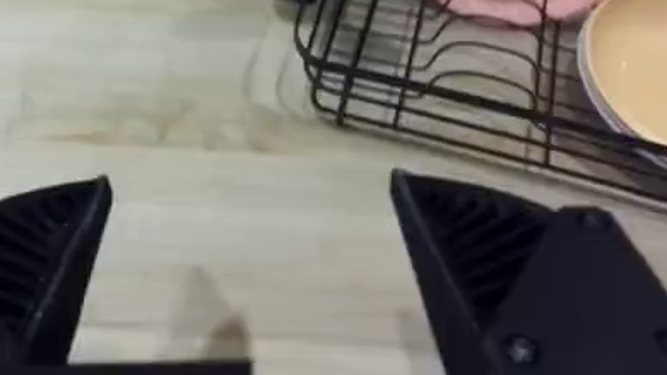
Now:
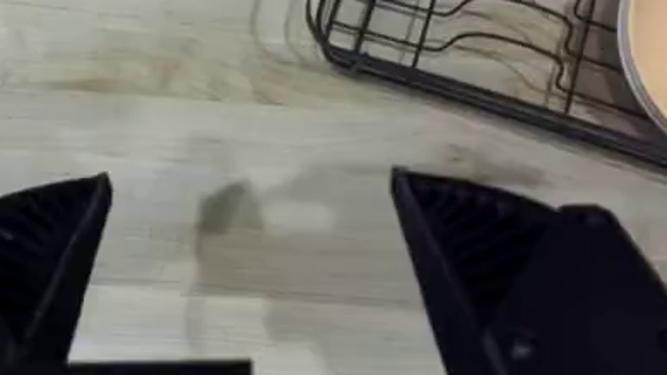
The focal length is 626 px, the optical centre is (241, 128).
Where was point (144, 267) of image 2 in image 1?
[134, 310]
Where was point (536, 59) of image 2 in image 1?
[510, 111]
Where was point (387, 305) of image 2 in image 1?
[393, 346]
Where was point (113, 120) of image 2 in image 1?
[111, 169]
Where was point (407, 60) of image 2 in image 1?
[391, 114]
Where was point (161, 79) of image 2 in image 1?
[160, 133]
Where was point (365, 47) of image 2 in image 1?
[350, 103]
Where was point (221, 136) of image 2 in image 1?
[216, 181]
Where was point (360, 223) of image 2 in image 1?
[357, 262]
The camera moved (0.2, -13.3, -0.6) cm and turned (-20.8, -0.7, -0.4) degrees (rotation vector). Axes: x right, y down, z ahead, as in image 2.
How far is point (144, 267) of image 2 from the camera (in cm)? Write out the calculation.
In image 1: (134, 310)
Lens distortion: small
Corrected for the turn = (134, 310) rotated by (20.8, 0.7, 0.4) degrees = (145, 77)
Disparity in y = 77 - 267 = -190 px
Pixels from centre = 77 - 128 = -51 px
Depth = (focal length · move down - pixels from centre · move ahead) / disparity = (626 · (-13.3) - (-51) · (-0.6)) / (-190) = (-8325.8 - 30.6) / (-190) = -8356.4 / (-190) = 44.0 cm
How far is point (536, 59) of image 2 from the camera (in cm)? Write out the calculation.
In image 1: (510, 111)
Lens distortion: small
Corrected for the turn = (510, 111) rotated by (20.8, 0.7, 0.4) degrees = (542, -128)
Disparity in y = -128 - 59 = -187 px
Pixels from centre = -128 - 128 = -256 px
Depth = (focal length · move down - pixels from centre · move ahead) / disparity = (626 · (-13.3) - (-256) · (-0.6)) / (-187) = (-8325.8 - 153.6) / (-187) = -8479.4 / (-187) = 45.3 cm
